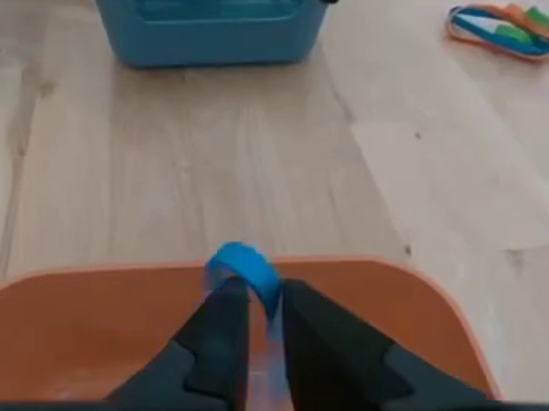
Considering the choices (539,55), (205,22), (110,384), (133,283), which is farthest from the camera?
(539,55)

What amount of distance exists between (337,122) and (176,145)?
9.7cm

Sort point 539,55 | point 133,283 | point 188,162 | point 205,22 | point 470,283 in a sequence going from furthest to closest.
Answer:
1. point 539,55
2. point 205,22
3. point 188,162
4. point 470,283
5. point 133,283

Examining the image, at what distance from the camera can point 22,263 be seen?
21.7cm

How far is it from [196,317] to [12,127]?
24.7 cm

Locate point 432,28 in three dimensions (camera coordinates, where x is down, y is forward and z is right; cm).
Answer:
(-13.2, 38.5, 11.5)

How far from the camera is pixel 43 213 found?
9.30 inches

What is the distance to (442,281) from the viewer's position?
0.773 ft

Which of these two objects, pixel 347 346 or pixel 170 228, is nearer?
pixel 347 346

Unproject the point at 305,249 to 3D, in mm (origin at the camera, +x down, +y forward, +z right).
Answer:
(21, 239, 14)

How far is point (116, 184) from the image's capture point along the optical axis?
0.25 meters

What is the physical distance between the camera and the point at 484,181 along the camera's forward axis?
0.28 metres

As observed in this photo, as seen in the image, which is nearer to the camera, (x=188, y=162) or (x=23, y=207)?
(x=23, y=207)

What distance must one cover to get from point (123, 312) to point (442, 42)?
310mm

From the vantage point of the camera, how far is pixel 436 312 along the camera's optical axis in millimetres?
161

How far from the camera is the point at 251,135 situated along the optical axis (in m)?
0.29

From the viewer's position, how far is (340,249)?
0.792ft

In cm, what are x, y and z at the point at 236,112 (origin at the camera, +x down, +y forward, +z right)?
(-5.6, 30.0, -2.4)

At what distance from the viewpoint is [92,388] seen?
0.18 metres

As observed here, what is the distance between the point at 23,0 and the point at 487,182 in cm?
35.4

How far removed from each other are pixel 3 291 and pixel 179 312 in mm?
58

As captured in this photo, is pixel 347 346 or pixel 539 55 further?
pixel 539 55
